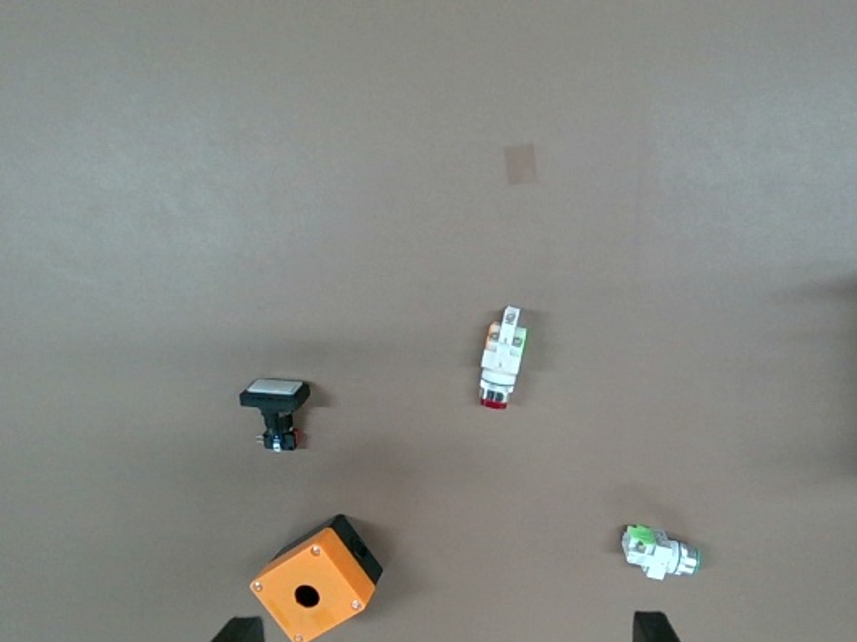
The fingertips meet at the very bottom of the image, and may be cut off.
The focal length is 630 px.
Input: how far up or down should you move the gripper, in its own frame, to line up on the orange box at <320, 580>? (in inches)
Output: down 5.0
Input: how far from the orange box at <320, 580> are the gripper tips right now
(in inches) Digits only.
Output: 15.5
